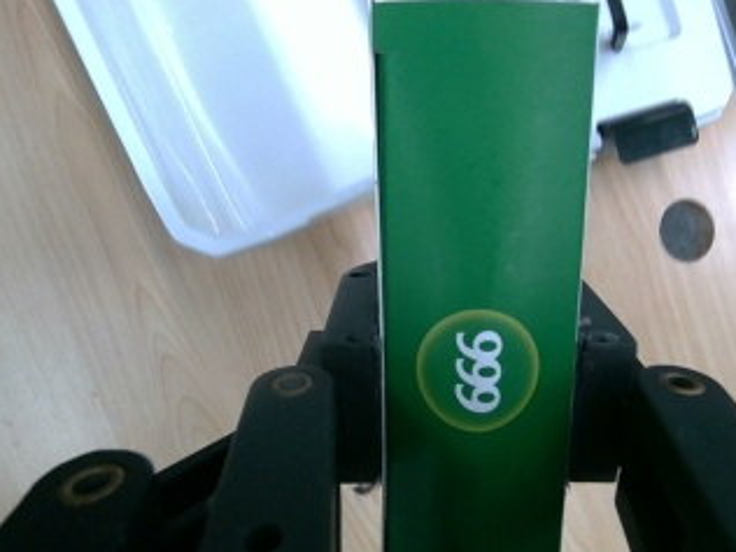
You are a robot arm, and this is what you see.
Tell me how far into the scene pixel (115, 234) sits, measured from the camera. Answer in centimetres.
around 33.1 cm
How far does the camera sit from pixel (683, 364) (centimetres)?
around 37.0 cm
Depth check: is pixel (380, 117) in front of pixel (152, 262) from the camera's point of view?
yep
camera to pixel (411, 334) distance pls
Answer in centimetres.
around 7.0 cm
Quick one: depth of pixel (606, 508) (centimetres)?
around 36.4 cm
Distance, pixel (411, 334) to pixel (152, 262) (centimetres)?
around 29.8 cm
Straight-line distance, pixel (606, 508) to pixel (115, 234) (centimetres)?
around 39.3 cm
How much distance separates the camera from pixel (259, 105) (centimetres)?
around 33.8 cm
